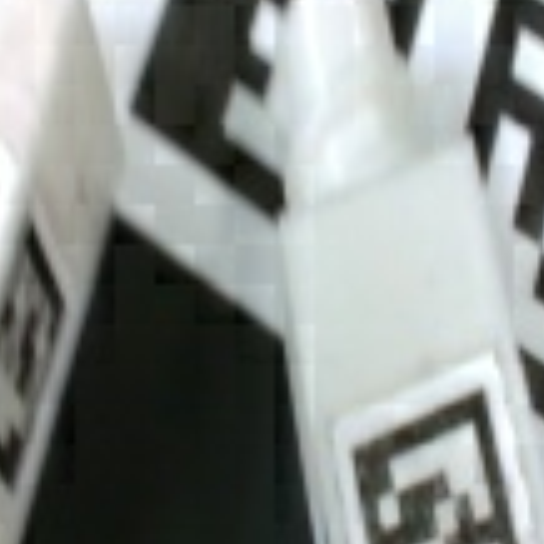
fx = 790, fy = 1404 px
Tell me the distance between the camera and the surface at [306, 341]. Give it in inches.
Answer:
4.3
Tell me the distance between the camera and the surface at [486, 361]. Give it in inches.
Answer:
4.2
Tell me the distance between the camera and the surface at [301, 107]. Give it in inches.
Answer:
4.9
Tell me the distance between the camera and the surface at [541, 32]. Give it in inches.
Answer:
6.0
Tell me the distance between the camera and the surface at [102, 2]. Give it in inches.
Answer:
6.1
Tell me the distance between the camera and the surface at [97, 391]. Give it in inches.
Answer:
5.4
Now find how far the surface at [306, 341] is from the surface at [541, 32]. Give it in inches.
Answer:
2.8
